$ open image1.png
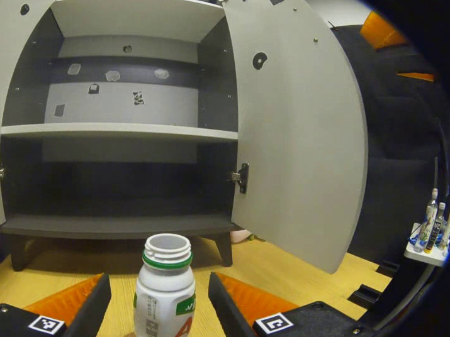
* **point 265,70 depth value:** 32.0 centimetres.
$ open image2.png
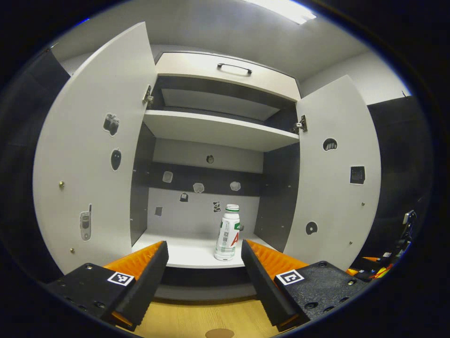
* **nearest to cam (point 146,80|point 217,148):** Point 146,80.
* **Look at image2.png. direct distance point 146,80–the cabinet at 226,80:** 24.2 centimetres.
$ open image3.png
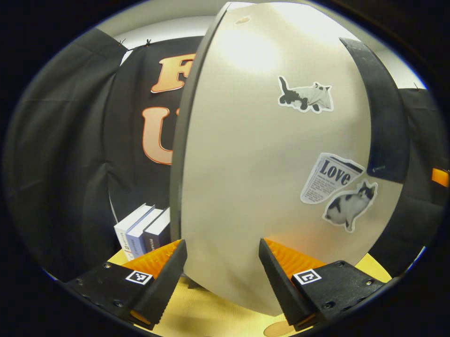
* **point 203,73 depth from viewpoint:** 18.0 centimetres.
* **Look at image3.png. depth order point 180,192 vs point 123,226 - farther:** Point 123,226.
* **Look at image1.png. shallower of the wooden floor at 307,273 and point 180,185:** The wooden floor at 307,273.
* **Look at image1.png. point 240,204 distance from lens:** 38.8 centimetres.
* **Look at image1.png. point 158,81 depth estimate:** 56.9 centimetres.
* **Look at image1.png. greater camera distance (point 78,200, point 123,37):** Point 123,37.
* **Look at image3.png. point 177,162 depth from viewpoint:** 20.6 centimetres.
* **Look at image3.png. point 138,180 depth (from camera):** 72.0 centimetres.
